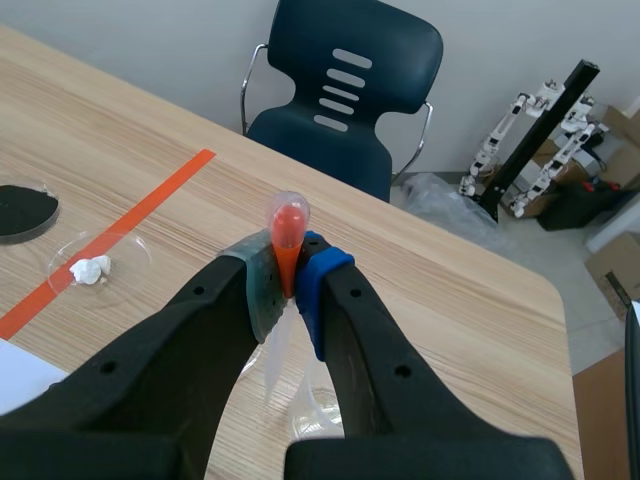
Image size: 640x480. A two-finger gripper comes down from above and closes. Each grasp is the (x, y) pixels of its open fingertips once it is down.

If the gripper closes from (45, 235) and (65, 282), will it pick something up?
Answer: No

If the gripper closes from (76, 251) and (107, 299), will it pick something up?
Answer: Yes

